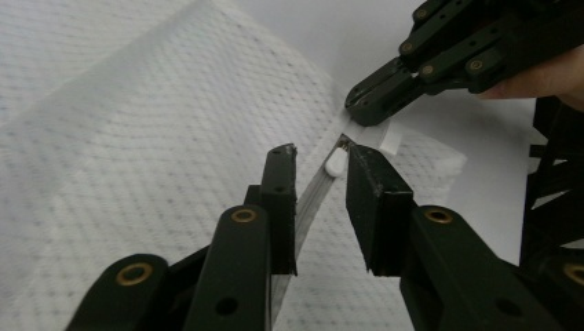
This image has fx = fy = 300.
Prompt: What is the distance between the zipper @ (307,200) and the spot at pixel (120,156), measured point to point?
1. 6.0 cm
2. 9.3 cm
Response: 2

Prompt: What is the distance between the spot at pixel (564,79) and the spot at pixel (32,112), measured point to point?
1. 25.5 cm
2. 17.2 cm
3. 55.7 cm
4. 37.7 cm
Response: 1

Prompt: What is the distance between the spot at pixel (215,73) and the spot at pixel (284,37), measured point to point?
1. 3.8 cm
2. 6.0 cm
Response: 2

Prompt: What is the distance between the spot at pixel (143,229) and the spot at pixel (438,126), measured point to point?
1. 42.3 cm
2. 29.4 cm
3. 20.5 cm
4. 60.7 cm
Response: 3

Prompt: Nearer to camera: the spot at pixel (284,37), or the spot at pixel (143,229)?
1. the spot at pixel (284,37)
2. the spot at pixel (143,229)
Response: 2

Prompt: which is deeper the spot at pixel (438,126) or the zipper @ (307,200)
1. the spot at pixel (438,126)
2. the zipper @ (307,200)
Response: 1

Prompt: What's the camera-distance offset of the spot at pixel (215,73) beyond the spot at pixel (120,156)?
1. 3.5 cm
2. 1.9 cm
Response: 1

